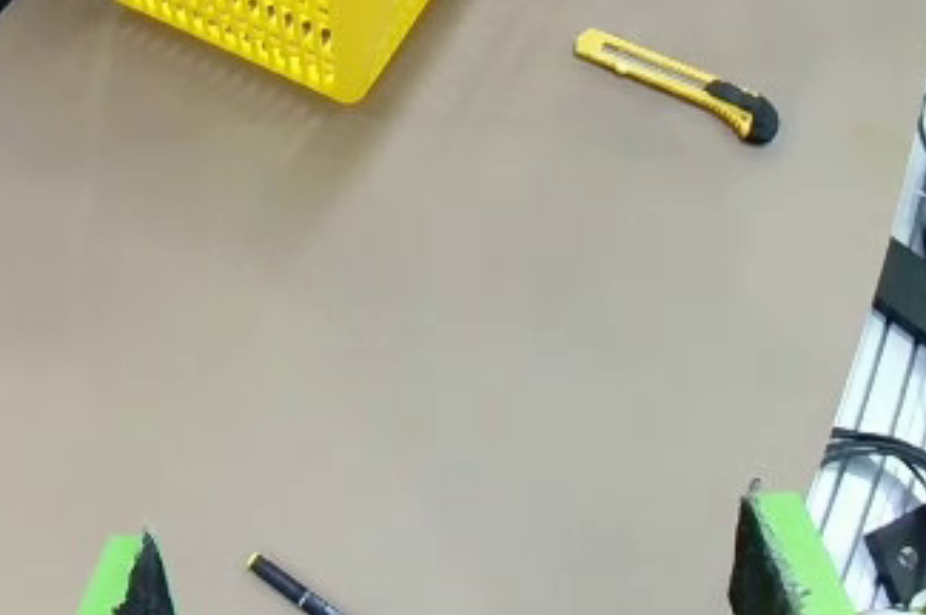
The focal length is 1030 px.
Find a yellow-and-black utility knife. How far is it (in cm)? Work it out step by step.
Position in the image: (722, 98)
Opposite edges: (584, 32), (777, 130)
Size in the image = √((777 - 584)² + (130 - 32)²) = 216 px
True size ≈ 14.4 cm
Distance from the camera = focal length × true size / size in the image = 1030 × 14.4 / 216 = 68.7 cm
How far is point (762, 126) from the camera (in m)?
0.642
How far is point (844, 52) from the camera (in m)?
0.693
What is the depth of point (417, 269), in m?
0.592
